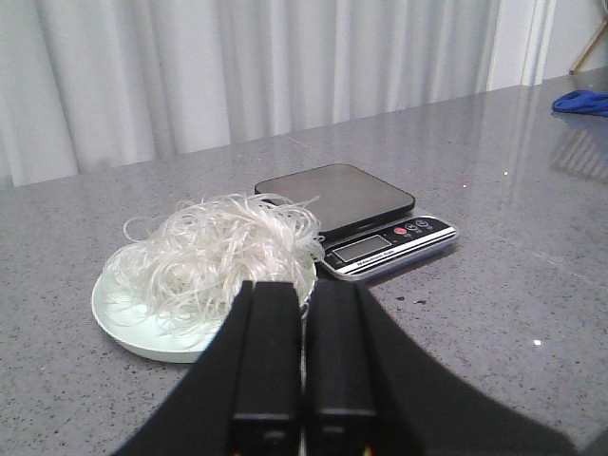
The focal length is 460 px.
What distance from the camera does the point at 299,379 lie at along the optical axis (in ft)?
0.271

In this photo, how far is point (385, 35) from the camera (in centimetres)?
91.1

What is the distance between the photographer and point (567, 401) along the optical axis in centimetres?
29.6

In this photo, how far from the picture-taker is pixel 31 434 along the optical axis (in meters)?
0.283

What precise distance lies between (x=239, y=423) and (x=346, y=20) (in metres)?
0.846

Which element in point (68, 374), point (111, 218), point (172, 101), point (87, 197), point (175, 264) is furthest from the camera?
point (172, 101)

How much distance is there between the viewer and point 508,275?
424 mm

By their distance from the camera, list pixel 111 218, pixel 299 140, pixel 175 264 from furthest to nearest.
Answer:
pixel 299 140 > pixel 111 218 > pixel 175 264

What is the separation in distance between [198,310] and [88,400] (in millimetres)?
93

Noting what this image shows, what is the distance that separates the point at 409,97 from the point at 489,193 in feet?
1.532

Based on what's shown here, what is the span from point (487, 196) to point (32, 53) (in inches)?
23.60

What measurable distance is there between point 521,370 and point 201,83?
1.974ft

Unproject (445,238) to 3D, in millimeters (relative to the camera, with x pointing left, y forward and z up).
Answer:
(-134, 445, -31)

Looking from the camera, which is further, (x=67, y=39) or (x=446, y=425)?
(x=67, y=39)

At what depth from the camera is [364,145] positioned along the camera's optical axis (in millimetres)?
769

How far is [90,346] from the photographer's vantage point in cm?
35.1

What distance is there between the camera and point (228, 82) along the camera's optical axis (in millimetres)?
772

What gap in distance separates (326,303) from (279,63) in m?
0.737

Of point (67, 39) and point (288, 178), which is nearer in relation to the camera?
point (288, 178)

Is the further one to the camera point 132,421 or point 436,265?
point 436,265

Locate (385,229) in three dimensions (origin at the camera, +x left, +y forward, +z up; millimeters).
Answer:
(-79, 459, -22)

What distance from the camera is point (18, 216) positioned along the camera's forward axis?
56.0 centimetres

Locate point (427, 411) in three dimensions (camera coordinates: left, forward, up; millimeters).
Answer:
(-17, 66, -29)
